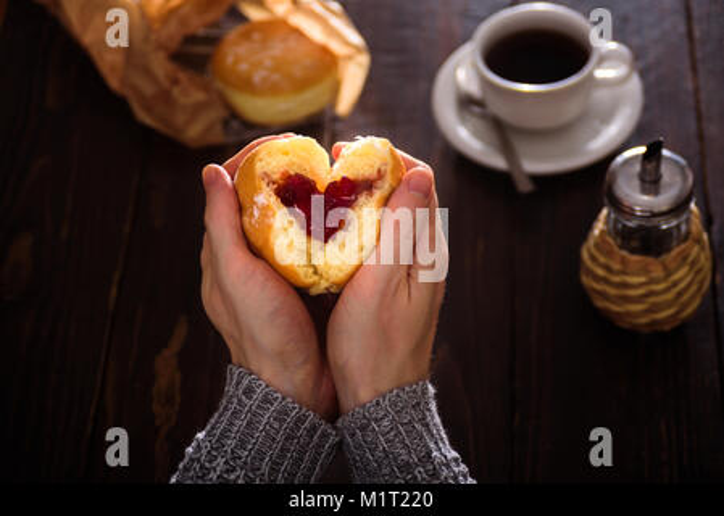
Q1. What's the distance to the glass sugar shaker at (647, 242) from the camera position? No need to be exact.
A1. The glass sugar shaker at (647, 242) sits about 35 in away.

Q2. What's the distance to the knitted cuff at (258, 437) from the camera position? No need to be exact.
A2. The knitted cuff at (258, 437) sits about 33 in away.

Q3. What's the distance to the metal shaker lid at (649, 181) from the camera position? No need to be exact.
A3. The metal shaker lid at (649, 181) sits about 34 in away.

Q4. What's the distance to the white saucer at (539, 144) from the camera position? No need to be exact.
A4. The white saucer at (539, 144) sits about 39 in away.

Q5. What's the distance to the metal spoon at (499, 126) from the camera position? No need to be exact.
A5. The metal spoon at (499, 126) sits about 39 in away.

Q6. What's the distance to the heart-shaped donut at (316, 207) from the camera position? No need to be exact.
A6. The heart-shaped donut at (316, 207) sits about 31 in away.

